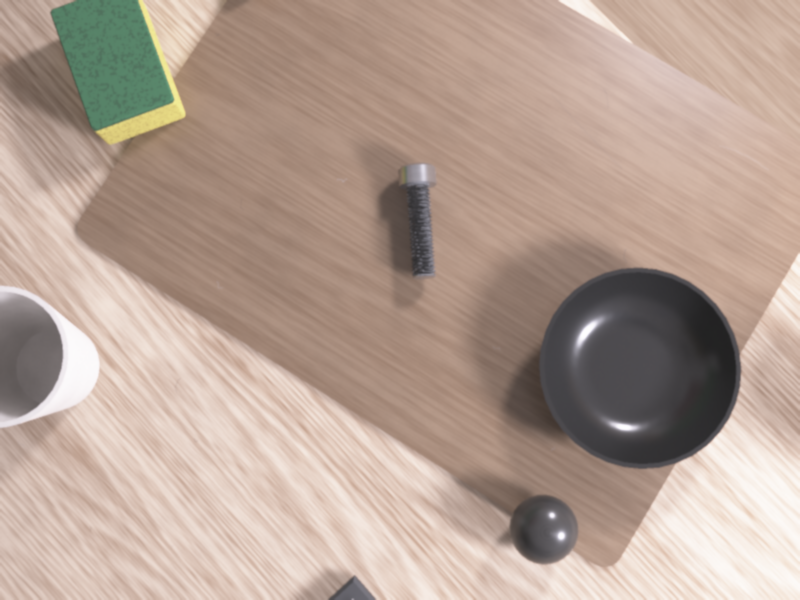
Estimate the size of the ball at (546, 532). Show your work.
Physical span ≈ 4.1 cm
Opposite edges: (519, 505), (568, 554)
Span in pixels = √((568 - 519)² + (554 - 505)²) = 69 px
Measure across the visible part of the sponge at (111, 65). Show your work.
Physical span ≈ 5.9 cm
Opposite edges: (74, 79), (160, 47)
Span in pixels = √((160 - 74)² + (79 - 47)²) = 92 px
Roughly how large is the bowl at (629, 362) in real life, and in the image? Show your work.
Physical span ≈ 12.6 cm
Opposite edges: (549, 322), (731, 413)
Span in pixels = √((731 - 549)² + (413 - 322)²) = 203 px
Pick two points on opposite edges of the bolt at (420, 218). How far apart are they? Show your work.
Physical span ≈ 7.5 cm
Opposite edges: (416, 163), (425, 278)
Span in pixels = √((425 - 416)² + (278 - 163)²) = 115 px
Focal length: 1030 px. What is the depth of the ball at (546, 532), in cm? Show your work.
Depth = focal length × physical span / span in pixels = 1030 × 4.1 / 69 = 61.2 cm
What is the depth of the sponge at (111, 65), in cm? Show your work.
Depth = focal length × physical span / span in pixels = 1030 × 5.9 / 92 = 66.1 cm
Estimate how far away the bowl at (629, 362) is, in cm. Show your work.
Depth = focal length × physical span / span in pixels = 1030 × 12.6 / 203 = 63.9 cm
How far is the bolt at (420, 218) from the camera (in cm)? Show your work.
Depth = focal length × physical span / span in pixels = 1030 × 7.5 / 115 = 67.2 cm
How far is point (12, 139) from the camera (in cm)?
70.0
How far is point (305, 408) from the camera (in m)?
0.68
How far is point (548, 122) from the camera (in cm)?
69.6
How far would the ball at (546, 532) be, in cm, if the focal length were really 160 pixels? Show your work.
Depth = focal length × physical span / span in pixels = 160 × 4.1 / 69 = 9.5 cm
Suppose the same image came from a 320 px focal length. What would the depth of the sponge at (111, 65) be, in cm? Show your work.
Depth = focal length × physical span / span in pixels = 320 × 5.9 / 92 = 20.5 cm
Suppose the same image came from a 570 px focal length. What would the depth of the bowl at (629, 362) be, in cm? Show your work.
Depth = focal length × physical span / span in pixels = 570 × 12.6 / 203 = 35.4 cm
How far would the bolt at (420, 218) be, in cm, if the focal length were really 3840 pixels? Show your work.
Depth = focal length × physical span / span in pixels = 3840 × 7.5 / 115 = 250.4 cm
